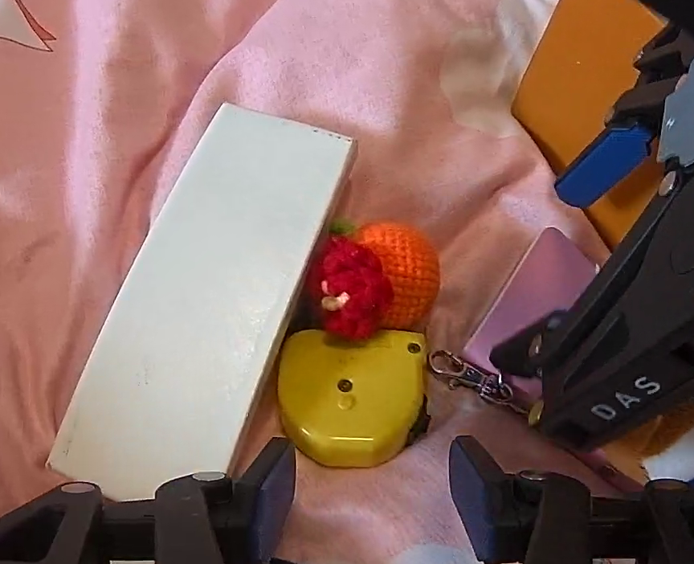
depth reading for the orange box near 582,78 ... 10.2 inches
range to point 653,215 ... 5.2 inches
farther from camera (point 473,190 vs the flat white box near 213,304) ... point 473,190
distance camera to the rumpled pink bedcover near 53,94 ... 10.1 inches
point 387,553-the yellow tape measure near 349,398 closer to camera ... point 387,553
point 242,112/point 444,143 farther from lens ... point 444,143
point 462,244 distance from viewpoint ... 10.2 inches
